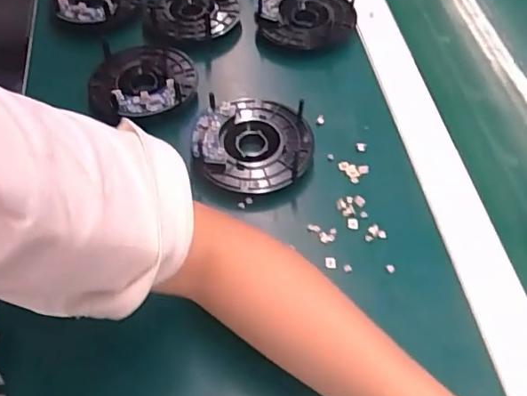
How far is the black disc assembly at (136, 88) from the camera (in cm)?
50.6
